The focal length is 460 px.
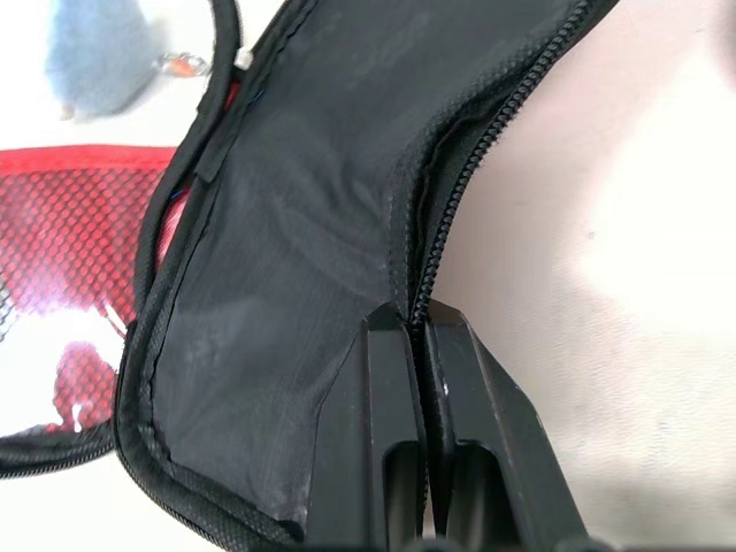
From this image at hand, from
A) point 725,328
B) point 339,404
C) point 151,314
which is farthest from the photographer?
point 151,314

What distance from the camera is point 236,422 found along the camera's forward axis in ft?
0.400

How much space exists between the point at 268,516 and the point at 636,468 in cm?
8.7

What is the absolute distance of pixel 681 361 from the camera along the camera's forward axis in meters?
0.110

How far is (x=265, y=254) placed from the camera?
14.5 cm

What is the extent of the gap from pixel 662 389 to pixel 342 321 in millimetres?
81

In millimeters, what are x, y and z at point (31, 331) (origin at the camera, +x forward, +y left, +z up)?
(167, 123, -20)

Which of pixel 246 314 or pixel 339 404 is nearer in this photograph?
pixel 339 404

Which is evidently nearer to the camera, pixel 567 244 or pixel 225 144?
pixel 567 244

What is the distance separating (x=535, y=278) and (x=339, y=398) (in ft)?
0.272

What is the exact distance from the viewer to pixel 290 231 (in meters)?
0.144

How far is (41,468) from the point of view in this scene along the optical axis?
0.151 metres

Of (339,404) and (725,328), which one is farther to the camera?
(725,328)

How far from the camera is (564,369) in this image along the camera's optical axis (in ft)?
0.386

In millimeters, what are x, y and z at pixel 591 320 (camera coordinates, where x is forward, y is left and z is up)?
(120, -62, -11)

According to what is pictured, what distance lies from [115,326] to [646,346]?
16.6cm

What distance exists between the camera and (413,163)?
8.7 cm

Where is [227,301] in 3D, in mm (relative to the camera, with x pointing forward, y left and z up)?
(143, 42, -8)

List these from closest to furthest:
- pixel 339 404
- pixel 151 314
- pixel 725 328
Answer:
pixel 339 404
pixel 725 328
pixel 151 314

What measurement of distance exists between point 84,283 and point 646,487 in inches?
7.33

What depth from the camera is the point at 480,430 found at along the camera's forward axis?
2.40 inches

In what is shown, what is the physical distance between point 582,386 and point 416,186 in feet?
0.232

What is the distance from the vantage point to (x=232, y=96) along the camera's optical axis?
0.189m
